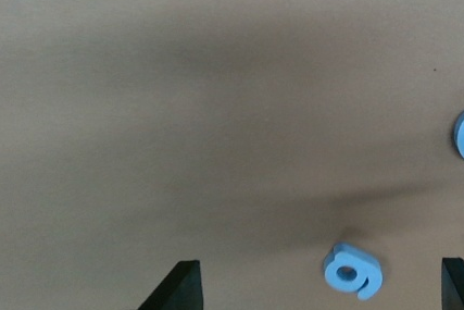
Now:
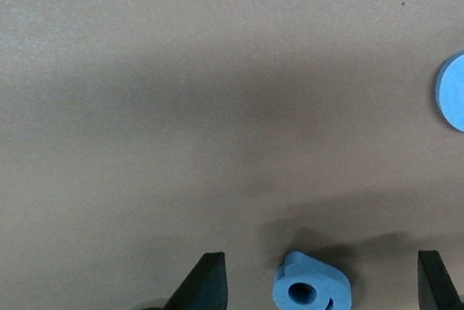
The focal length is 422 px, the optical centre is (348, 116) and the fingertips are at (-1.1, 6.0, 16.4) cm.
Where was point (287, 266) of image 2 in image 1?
[336, 254]
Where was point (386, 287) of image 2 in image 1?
[407, 268]
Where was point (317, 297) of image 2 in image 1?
[357, 276]
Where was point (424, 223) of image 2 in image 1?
[438, 223]
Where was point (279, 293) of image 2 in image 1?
[329, 273]
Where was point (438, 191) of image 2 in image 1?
[450, 202]
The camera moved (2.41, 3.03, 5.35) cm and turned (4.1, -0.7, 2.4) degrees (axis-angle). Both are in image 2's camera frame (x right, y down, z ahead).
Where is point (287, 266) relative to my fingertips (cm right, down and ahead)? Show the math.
Same point in image 1: (336, 254)
Lens distortion: small
Corrected for the turn = (336, 254) rotated by (-4.1, 0.7, -2.4) degrees = (347, 289)
Disparity in x = 347 - 287 = 60 px
Pixels from centre = 347 - 348 = -1 px
Depth = (focal length * move right - pixels from centre * move ahead) / disparity = (422 * 2.41 - (-1) * 5.35) / 60 = (1017.02 - (-5.35)) / 60 = 1022.37 / 60 = 17.0 cm
Right of the camera = (x - centre x) * depth / focal length = (287 - 348) * 17.0 / 422 = -2.5 cm
Down from the camera = (y - centre y) * depth / focal length = (266 - 116) * 17.0 / 422 = 6.0 cm
From the fingertips = (right, down, depth) - fingertips = (-2.5, 6.0, 17.0) - (-1.1, 6.0, 16.4) = (-1.4, 0.0, 0.6) cm
Between the fingers? maybe
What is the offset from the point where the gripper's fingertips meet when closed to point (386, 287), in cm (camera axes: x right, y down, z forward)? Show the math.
Same point in image 1: (407, 268)
Lens distortion: small
Corrected for the turn = (407, 268) rotated by (-4.1, 0.7, -2.4) degrees = (421, 301)
Disparity in x = 421 - 386 = 35 px
Pixels from centre = 421 - 348 = 73 px
Depth = (focal length * move right - pixels from centre * move ahead) / disparity = (422 * 2.41 - 73 * 5.35) / 35 = (1017.02 - 390.55) / 35 = 626.47 / 35 = 17.9 cm
Right of the camera = (x - centre x) * depth / focal length = (386 - 348) * 17.9 / 422 = 1.6 cm
Down from the camera = (y - centre y) * depth / focal length = (287 - 116) * 17.9 / 422 = 7.3 cm
From the fingertips = (right, down, depth) - fingertips = (1.6, 7.3, 17.9) - (-1.1, 6.0, 16.4) = (2.7, 1.3, 1.5) cm
Between the fingers? maybe
